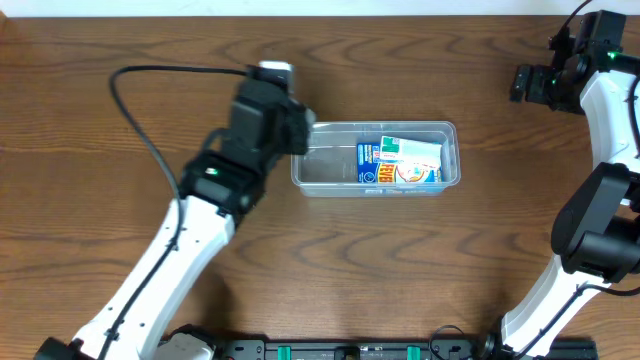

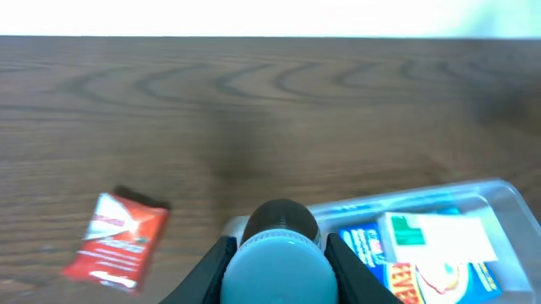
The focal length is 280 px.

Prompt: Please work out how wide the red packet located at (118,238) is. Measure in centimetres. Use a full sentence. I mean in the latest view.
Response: In reality, the red packet located at (118,238) is 6.4 cm wide.

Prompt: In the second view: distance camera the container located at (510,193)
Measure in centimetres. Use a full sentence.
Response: The container located at (510,193) appears at a camera distance of 29.0 cm.

